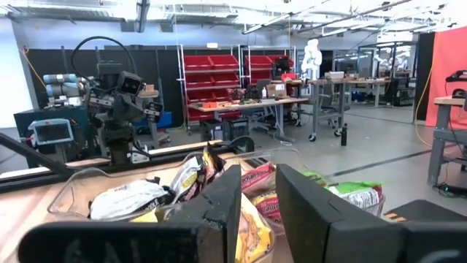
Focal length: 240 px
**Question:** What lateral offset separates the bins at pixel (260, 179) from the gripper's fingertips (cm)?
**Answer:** Right: 3.1cm.

